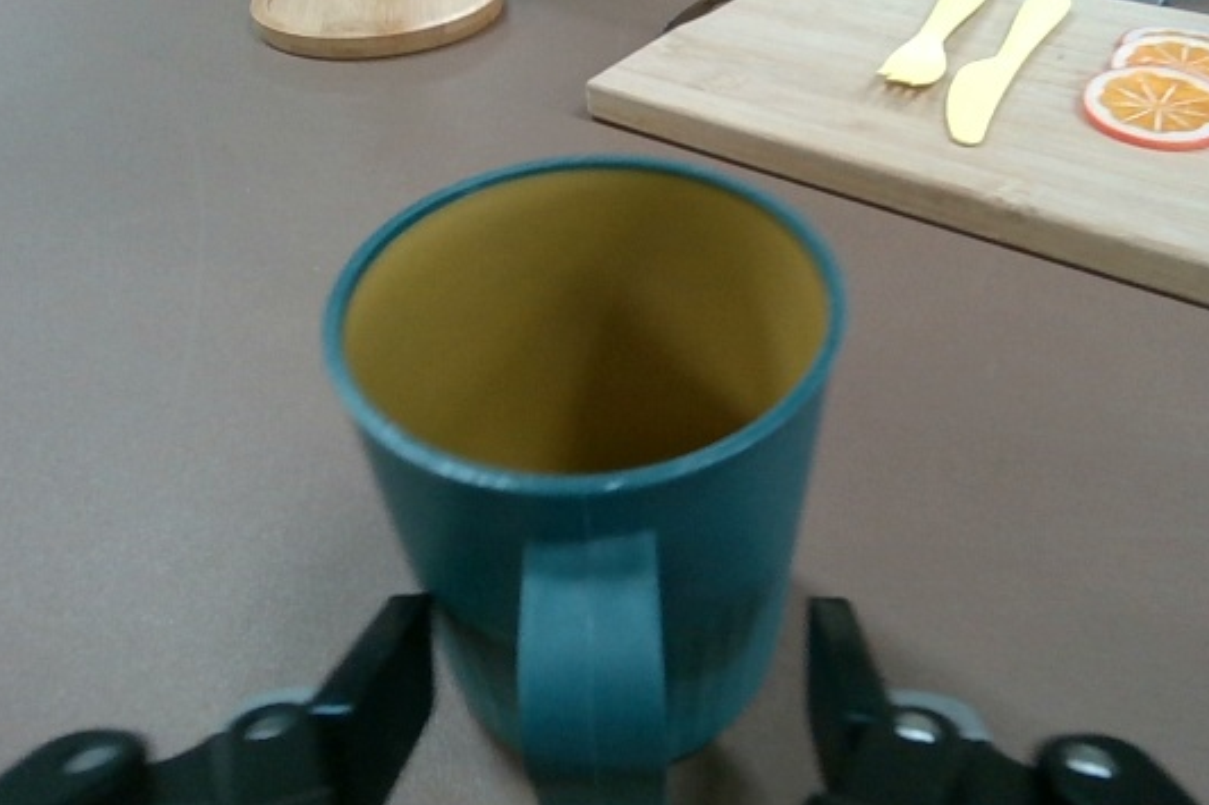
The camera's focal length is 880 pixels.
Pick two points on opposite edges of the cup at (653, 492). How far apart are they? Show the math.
Physical span ~ 11.2 cm
Opposite edges: (517, 166), (743, 706)
Span in pixels = sqrt((743 - 517)**2 + (706 - 166)**2) = 585 px
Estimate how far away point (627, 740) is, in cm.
10.2
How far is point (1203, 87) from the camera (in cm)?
36.5
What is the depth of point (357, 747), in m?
0.120
